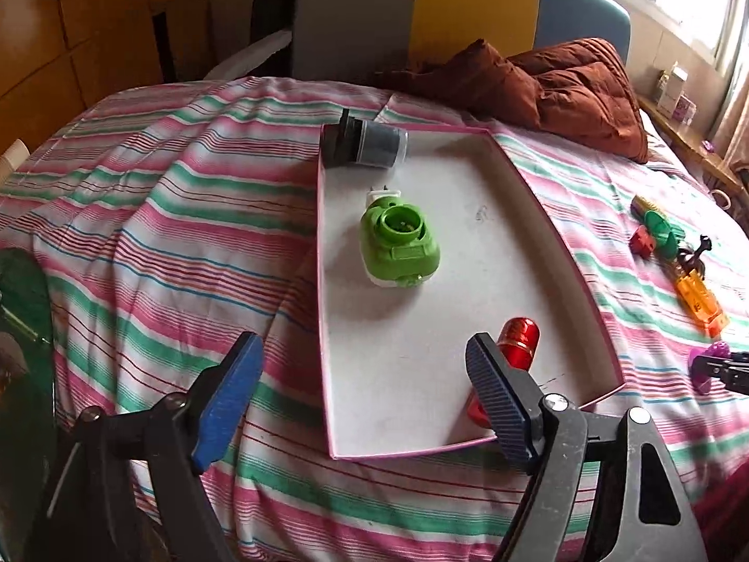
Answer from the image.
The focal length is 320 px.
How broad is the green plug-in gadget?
About 0.049 m.

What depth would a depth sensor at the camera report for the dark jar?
About 0.280 m.

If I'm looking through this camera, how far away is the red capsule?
About 0.168 m.

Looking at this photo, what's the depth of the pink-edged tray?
About 0.219 m.

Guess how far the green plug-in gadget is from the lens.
About 0.202 m.

